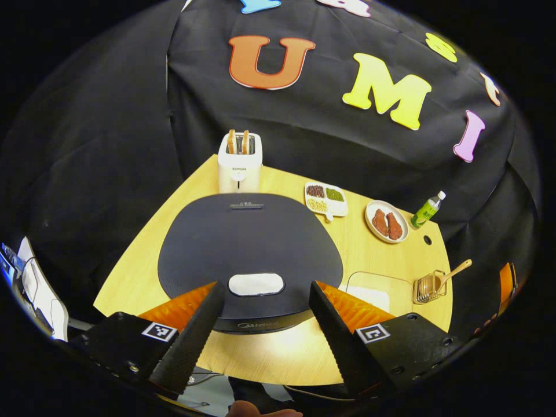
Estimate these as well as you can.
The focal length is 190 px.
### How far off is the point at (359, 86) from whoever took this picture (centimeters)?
46.8

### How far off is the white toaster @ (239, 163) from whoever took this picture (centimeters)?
44.6

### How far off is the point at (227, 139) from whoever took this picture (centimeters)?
49.1

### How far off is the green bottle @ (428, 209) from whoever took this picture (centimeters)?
51.8

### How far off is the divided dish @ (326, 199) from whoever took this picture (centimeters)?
61.0

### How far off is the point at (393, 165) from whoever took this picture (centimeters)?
65.3

